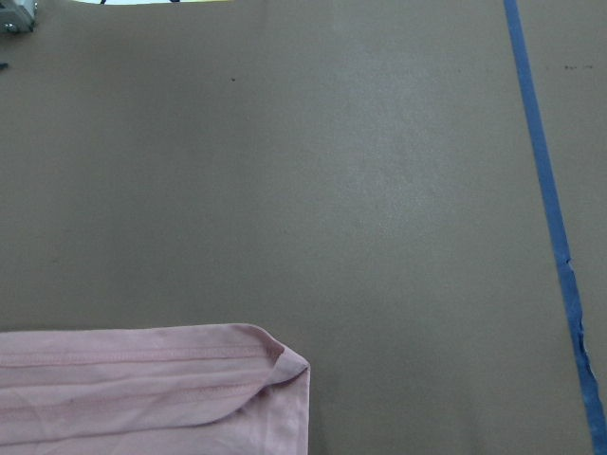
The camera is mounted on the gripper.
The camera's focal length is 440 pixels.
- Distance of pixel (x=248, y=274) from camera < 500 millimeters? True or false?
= True
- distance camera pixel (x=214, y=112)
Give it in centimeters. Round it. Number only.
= 32
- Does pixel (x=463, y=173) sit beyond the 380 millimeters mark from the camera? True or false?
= False
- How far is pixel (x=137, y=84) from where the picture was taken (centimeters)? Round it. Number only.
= 33
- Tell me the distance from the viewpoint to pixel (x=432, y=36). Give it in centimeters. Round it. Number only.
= 34
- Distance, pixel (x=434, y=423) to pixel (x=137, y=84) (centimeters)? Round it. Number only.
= 31
